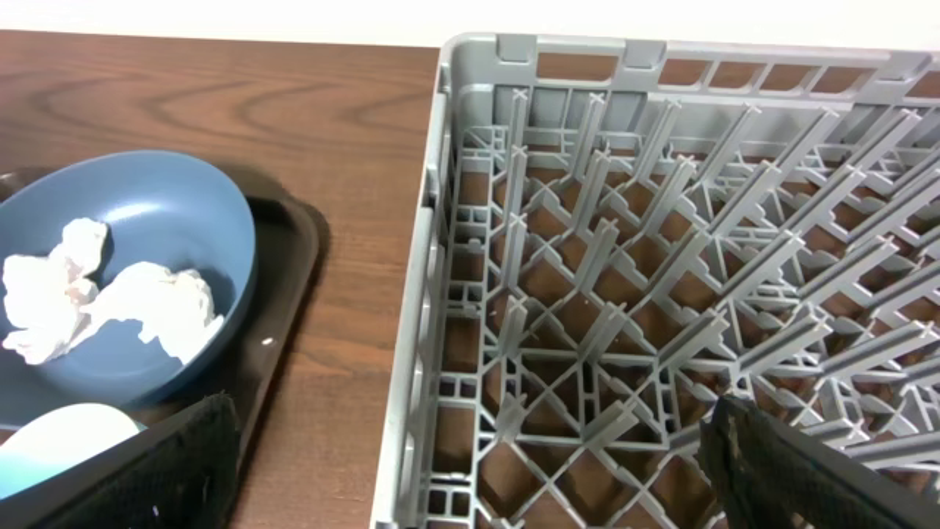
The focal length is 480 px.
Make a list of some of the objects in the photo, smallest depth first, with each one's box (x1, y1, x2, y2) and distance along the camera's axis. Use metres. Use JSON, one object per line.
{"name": "light blue cup", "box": [0, 403, 144, 500], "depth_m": 0.230}
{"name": "gray plastic dish rack", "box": [372, 34, 940, 528], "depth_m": 0.276}
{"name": "blue bowl", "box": [0, 151, 256, 428], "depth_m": 0.371}
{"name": "dark brown tray", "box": [0, 166, 320, 467], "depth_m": 0.372}

